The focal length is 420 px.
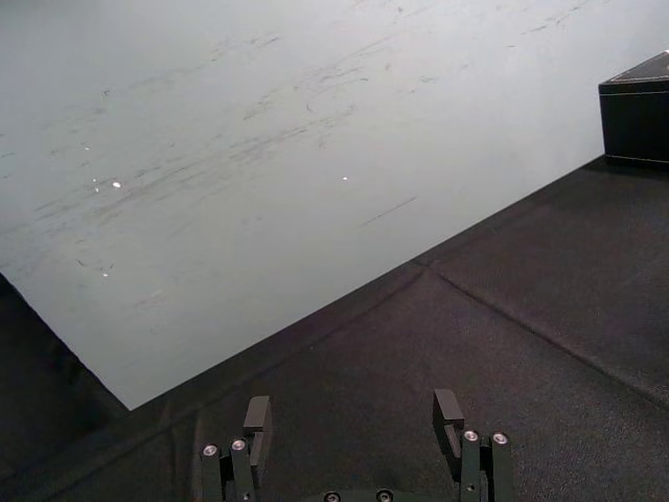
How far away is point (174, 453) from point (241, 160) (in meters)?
0.397

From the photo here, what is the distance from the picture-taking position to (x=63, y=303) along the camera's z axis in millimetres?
630

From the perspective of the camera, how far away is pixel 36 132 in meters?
0.581

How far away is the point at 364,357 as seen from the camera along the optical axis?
44.6 cm

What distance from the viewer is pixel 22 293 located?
0.617m

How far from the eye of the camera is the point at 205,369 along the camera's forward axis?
66.3 centimetres

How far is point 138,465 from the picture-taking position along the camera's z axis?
0.442m

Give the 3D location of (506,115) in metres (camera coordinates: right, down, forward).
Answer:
(0.280, -0.226, 0.687)

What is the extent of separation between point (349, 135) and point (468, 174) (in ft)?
0.716

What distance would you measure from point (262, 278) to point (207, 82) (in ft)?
1.002

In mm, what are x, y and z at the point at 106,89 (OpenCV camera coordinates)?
(-327, -228, 580)

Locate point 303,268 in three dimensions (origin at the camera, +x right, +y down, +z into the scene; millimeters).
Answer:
(-56, 28, 680)

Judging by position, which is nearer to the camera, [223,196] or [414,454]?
[414,454]

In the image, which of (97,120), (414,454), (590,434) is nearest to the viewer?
(590,434)

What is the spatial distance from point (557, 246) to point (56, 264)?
2.267 feet

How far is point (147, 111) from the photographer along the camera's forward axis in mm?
590

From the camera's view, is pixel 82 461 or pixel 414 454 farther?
pixel 82 461

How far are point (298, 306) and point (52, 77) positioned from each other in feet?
1.595

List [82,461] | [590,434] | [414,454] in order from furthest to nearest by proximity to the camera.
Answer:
[82,461] → [414,454] → [590,434]

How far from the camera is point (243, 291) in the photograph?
67.1 cm

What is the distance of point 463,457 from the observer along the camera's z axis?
0.135 meters

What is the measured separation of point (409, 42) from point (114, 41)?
1.379ft
